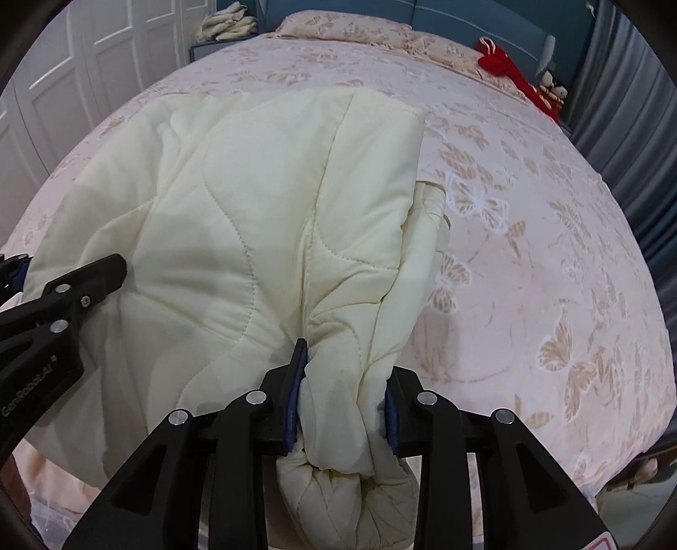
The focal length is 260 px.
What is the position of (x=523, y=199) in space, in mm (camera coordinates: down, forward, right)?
(-141, 344, 306)

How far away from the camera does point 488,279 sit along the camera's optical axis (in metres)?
0.246

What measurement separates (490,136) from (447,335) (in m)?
0.515

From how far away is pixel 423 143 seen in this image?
0.367 m

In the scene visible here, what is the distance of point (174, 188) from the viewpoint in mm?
106

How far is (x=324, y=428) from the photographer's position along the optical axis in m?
0.070

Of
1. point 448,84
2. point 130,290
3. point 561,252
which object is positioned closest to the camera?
point 130,290

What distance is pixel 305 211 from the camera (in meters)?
0.113

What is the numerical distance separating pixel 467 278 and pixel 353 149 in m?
0.190

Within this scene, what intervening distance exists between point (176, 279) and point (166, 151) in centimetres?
7.6

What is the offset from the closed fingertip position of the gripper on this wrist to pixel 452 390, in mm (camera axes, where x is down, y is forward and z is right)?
(49, 58, 89)

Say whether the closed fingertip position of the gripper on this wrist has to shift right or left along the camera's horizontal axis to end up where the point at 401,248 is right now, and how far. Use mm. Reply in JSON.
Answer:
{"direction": "right", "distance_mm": 22}

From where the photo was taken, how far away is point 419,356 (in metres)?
0.199

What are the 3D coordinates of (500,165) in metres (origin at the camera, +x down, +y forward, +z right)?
(-0.222, 0.387, 0.299)

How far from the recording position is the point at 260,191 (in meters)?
0.109

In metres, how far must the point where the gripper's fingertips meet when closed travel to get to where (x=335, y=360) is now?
0.050

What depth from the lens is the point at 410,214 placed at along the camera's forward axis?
4.05 inches

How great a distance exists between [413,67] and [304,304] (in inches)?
41.95

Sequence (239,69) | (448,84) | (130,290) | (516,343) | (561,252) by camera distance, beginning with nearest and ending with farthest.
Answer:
(130,290), (516,343), (561,252), (239,69), (448,84)

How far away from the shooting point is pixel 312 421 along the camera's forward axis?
7.1cm

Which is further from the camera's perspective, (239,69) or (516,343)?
(239,69)

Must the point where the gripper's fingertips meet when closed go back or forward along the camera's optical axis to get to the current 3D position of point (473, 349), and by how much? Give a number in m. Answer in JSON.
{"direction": "forward", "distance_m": 0.077}

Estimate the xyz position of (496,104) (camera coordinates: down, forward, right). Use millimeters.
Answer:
(-676, 680, 586)

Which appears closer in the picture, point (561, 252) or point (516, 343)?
point (516, 343)

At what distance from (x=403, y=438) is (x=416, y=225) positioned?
7.7 centimetres

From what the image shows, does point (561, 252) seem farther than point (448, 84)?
No

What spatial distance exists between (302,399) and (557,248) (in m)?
0.424
